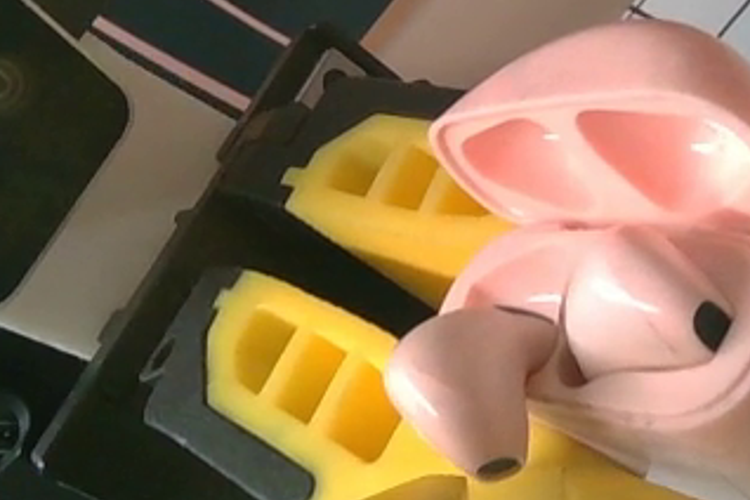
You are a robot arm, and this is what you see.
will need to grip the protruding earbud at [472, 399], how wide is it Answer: 0.5 inches
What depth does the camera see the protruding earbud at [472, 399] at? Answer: 3.5 inches
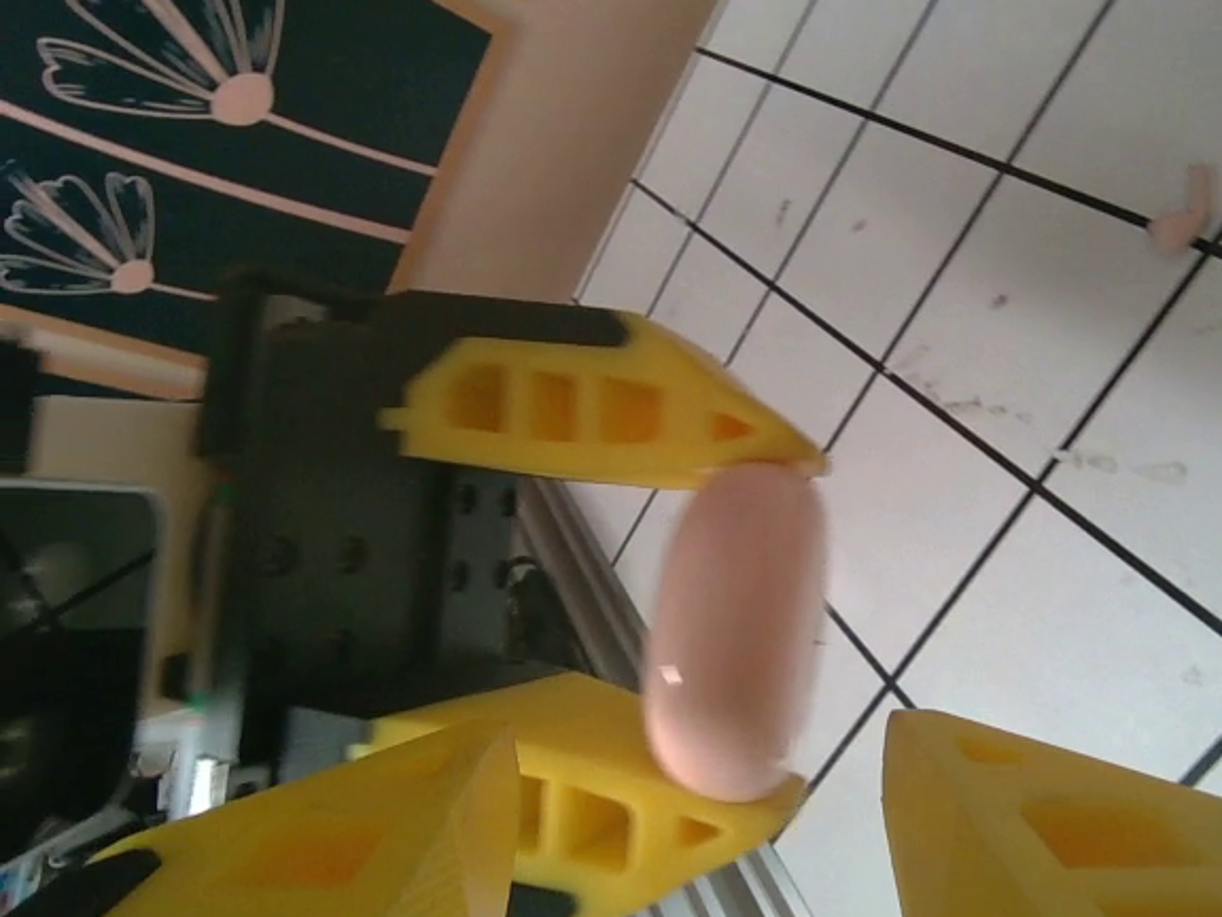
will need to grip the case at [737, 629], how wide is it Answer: 0.9 inches
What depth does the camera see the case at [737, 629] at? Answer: 4.2 inches
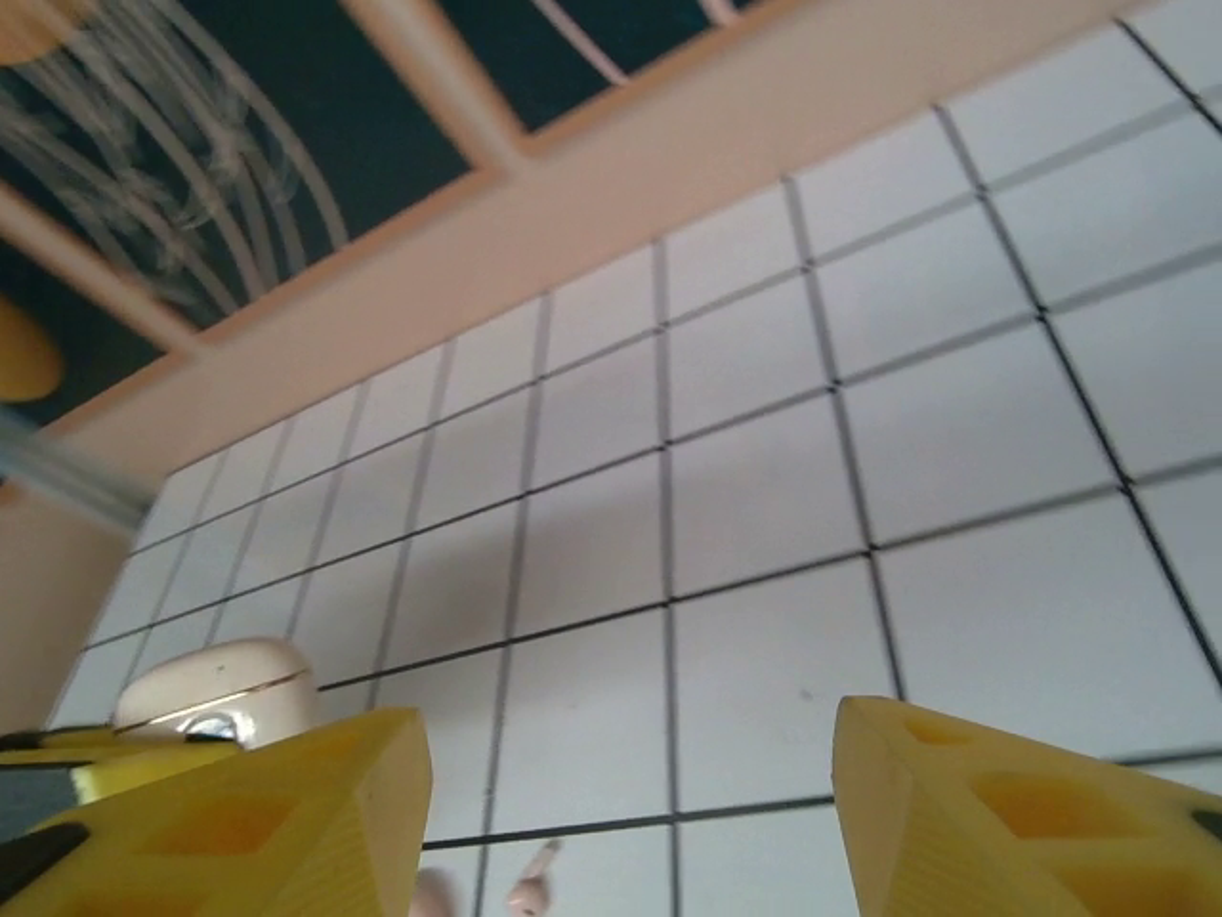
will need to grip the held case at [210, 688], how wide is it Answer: 1.0 inches
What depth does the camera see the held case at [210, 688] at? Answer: 8.2 inches
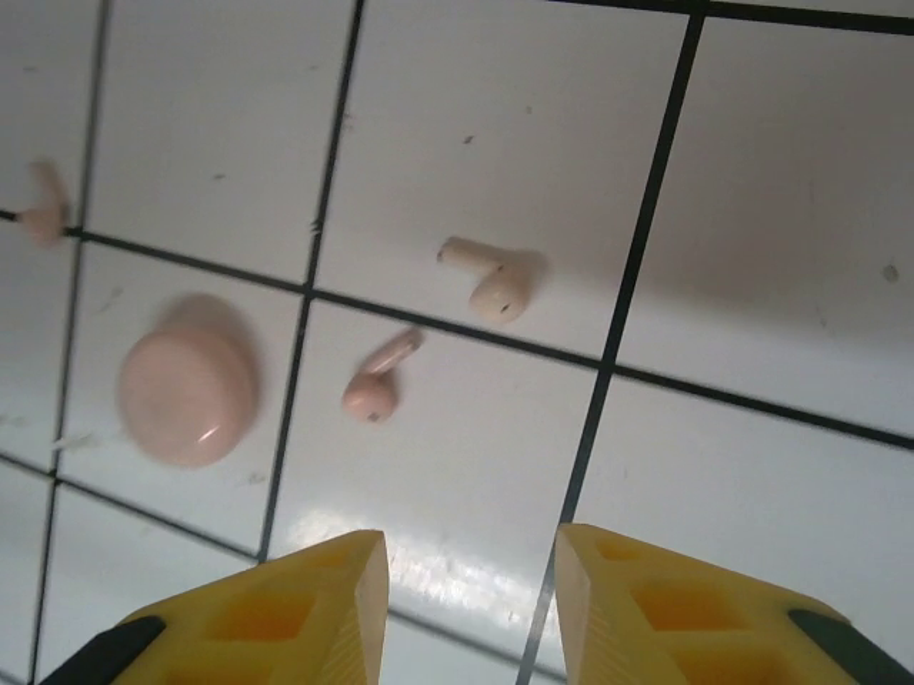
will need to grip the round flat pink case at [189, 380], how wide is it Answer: 1.8 inches
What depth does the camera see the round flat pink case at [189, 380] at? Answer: 7.3 inches
